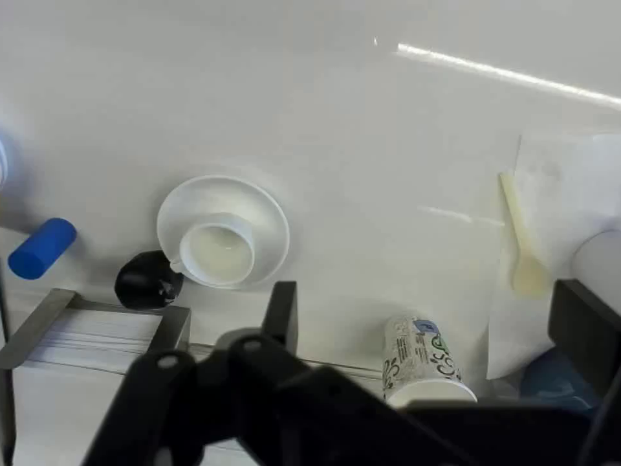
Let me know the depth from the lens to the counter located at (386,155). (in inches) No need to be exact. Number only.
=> 17
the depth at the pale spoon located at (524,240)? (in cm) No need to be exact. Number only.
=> 46
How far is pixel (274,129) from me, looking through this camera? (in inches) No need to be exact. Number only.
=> 16
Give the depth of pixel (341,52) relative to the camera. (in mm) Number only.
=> 382
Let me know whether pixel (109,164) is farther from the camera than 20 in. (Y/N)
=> N
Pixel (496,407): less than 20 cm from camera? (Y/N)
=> Y
